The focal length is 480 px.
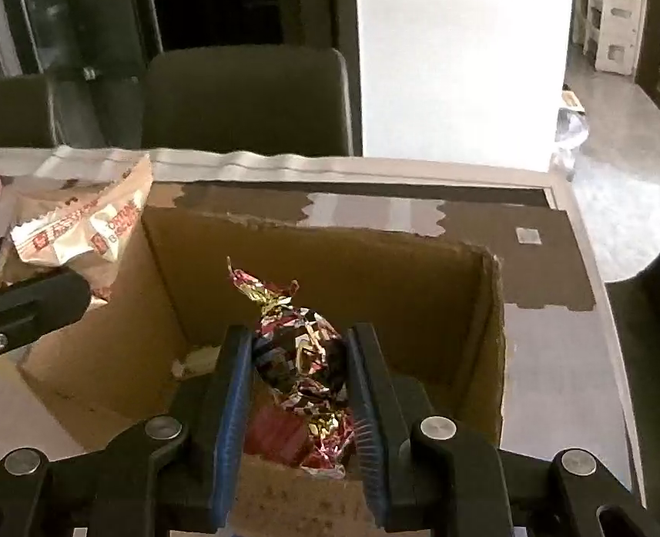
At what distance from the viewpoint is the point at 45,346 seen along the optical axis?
0.733 feet

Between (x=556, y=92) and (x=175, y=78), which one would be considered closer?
(x=175, y=78)

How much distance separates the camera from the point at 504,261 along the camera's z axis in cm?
47.0

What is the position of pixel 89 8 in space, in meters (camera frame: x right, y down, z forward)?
(-0.911, -0.966, 1.434)

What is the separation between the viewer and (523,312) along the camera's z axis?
41.9 cm

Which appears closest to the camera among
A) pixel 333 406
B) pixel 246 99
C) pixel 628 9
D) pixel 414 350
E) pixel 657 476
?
pixel 333 406

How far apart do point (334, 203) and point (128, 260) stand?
0.308 m

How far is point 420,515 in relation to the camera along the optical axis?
6.9 cm

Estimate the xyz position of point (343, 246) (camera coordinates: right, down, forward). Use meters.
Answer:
(0.008, -0.013, 0.281)

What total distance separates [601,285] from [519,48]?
0.978 meters

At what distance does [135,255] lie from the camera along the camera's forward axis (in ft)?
1.007

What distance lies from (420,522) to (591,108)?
2.964 m

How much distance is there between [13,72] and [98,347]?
79.11 inches

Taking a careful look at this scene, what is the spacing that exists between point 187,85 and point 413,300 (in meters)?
0.629

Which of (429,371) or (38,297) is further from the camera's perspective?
(429,371)

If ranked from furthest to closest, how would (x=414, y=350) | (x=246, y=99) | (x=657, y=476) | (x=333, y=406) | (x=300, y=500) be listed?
(x=246, y=99) → (x=657, y=476) → (x=414, y=350) → (x=300, y=500) → (x=333, y=406)

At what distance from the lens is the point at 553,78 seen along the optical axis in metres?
1.180

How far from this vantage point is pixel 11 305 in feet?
0.379

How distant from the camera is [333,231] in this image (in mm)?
281

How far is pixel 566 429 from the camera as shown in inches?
12.81

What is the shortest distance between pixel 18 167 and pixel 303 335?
2.657 feet

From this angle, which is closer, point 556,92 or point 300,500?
point 300,500

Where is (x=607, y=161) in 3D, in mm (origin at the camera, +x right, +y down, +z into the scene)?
(1349, -472, 1971)
